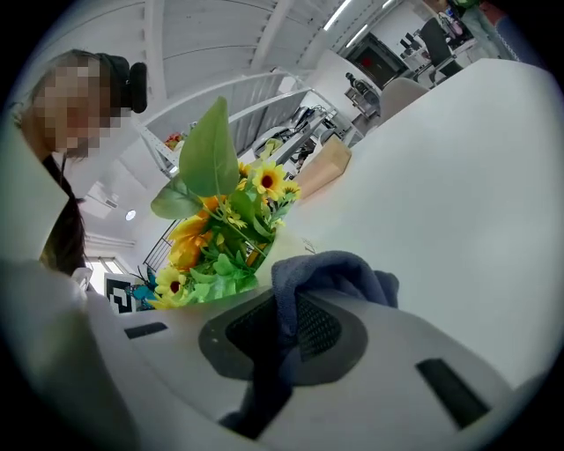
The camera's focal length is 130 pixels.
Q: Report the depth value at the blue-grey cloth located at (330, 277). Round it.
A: I'd estimate 10 cm.
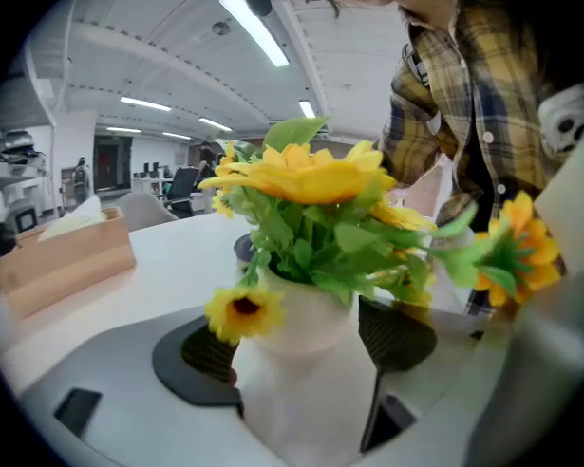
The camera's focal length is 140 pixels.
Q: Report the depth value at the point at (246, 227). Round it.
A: I'd estimate 42 cm.
